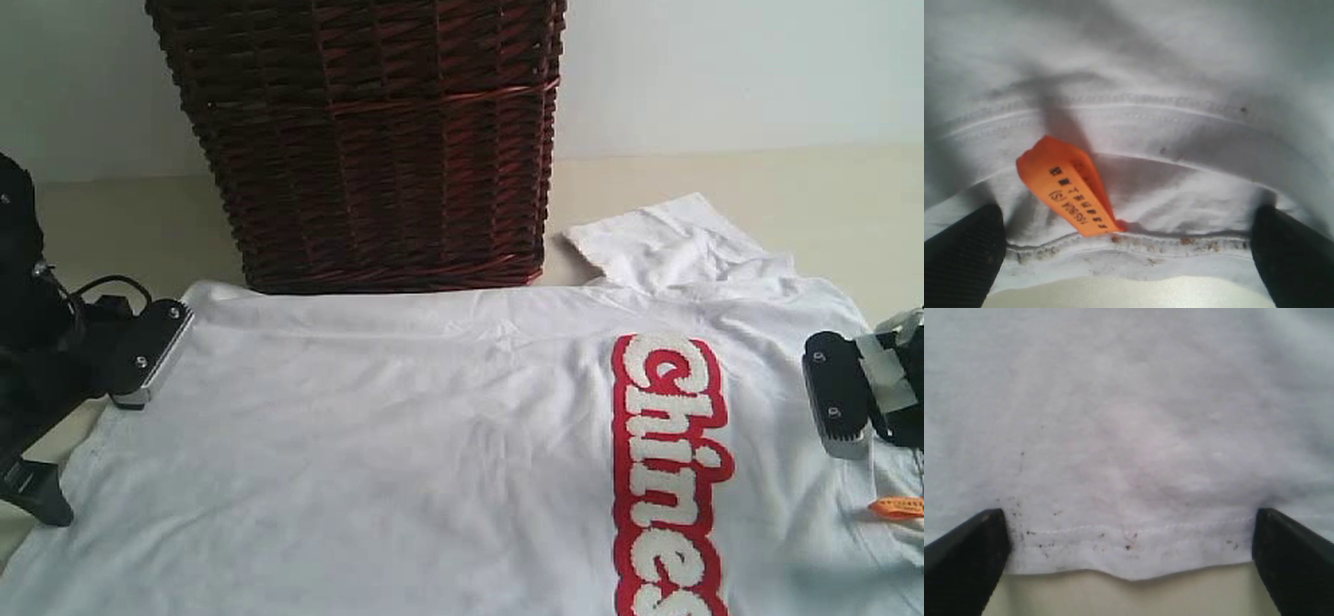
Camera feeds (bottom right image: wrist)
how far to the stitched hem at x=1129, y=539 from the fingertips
0.006 m.
